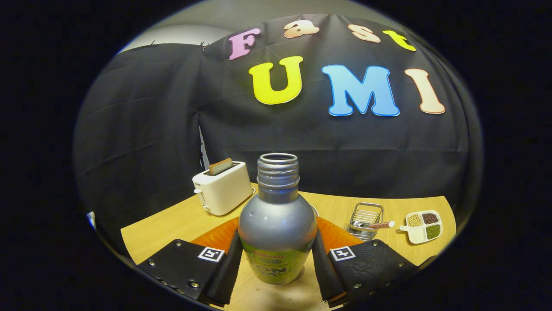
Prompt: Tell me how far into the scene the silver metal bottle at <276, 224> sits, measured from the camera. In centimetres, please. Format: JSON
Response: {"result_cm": 8.6}

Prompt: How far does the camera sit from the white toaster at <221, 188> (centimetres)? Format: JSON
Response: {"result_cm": 45.4}

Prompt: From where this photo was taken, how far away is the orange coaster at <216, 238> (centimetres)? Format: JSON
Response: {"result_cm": 9.0}

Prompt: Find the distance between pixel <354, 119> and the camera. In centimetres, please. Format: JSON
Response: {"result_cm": 51.1}

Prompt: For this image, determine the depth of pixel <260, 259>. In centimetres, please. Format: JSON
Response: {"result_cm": 9.0}

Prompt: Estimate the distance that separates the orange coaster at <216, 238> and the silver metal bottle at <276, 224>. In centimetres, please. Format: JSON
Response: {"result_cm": 5.4}

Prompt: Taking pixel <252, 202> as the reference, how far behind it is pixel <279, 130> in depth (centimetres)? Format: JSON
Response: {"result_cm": 57.9}

